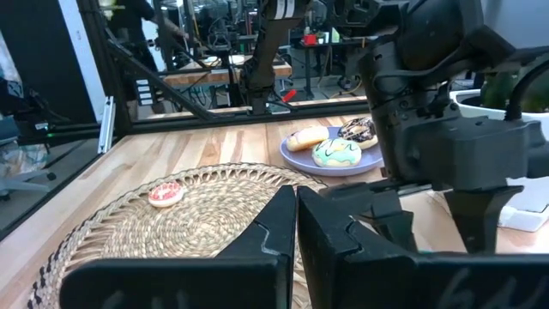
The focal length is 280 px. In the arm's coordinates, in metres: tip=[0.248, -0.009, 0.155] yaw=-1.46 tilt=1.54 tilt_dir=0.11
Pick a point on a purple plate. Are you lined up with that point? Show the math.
Purple plate: at (300, 158)
Going straight down, the gripper lands: below the image
Offset right in the image ≈ 0.022 m
Offset up in the image ≈ 0.378 m
Image right, in the arm's axes = (cos(yaw), sin(yaw)) = (cos(-1.46), sin(-1.46)) = (0.111, -0.994)
Image up, in the arm's axes = (-sin(yaw), cos(yaw)) = (0.994, 0.111)
Move = offset right · image right + offset up · image up = 0.022 · (0.111, -0.994) + 0.378 · (0.994, 0.111) = (0.378, 0.020) m
Goal = tip + move = (0.248, -0.009) + (0.378, 0.020) = (0.626, 0.011) m
Length of the move = √(0.378² + 0.020²) = 0.379 m
Lined up (within 0.02 m)? 0.379 ≥ 0.02, so no
